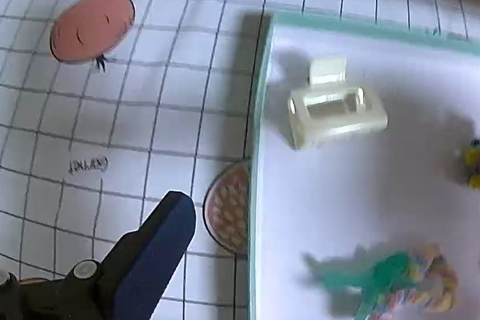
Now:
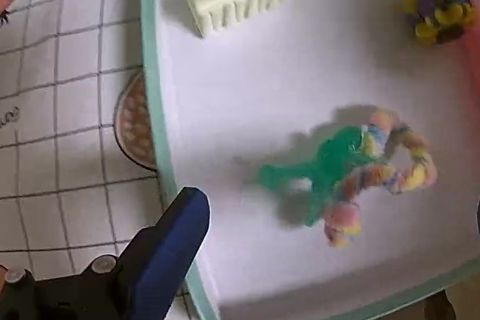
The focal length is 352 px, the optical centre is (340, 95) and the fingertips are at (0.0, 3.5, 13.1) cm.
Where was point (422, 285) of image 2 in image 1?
out of view
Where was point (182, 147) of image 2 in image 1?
[263, 238]
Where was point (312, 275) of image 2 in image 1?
out of view
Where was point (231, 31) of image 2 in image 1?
[322, 151]
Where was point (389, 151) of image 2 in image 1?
[427, 279]
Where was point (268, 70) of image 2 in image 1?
[347, 191]
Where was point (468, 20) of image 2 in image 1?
out of view
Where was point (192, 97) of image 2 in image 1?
[281, 200]
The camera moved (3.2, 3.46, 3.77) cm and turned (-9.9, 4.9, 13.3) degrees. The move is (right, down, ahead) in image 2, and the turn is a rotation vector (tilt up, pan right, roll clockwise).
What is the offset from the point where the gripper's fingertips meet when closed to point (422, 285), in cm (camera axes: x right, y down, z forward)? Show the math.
Match in image 1: out of view, so can't triangulate
Depth ≈ 15.3 cm
Right of the camera ≈ 4.1 cm
Down from the camera ≈ 9.5 cm
Offset = (right, down, depth) - fingertips = (4.1, 9.5, 15.3) - (0.0, 3.5, 13.1) = (4.1, 6.0, 2.2) cm
Between the fingers? no
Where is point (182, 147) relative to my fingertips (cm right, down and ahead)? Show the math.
Match in image 1: (263, 238)
Lens distortion: too large to triangulate
Depth ≈ 15.4 cm
Right of the camera ≈ -7.5 cm
Down from the camera ≈ 2.5 cm
Offset = (right, down, depth) - fingertips = (-7.5, 2.5, 15.4) - (0.0, 3.5, 13.1) = (-7.5, -1.0, 2.3) cm
Between the fingers? no
